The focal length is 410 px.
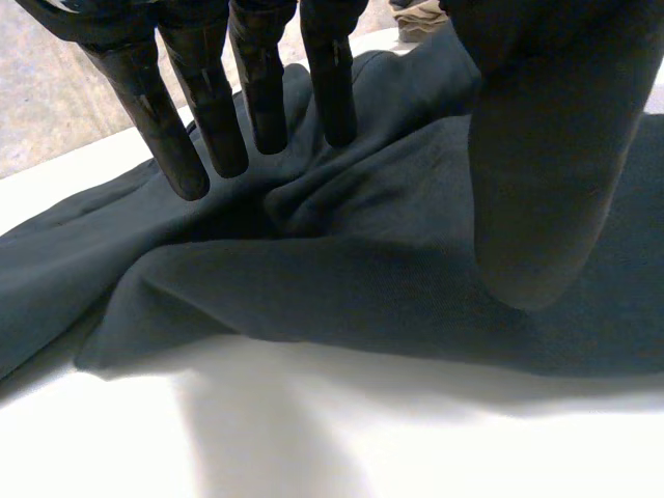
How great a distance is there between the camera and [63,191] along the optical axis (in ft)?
1.512

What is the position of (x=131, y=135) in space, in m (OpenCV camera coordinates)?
(-0.318, -0.185, 0.637)

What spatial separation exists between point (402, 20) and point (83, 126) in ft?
1.758

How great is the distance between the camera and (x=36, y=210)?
426mm

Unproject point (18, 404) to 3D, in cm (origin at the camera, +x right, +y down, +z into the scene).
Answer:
(-15.3, 7.4, 19.7)

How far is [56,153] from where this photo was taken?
0.639 metres

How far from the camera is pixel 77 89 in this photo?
0.630 meters

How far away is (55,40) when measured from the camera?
59.6cm

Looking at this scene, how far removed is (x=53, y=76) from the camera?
0.606 metres

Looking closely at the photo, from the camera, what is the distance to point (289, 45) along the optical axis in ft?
2.726

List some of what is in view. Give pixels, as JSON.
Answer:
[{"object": "shorts", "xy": [363, 269]}]

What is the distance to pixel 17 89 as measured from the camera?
58.5 cm

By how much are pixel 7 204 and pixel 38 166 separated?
17.2cm
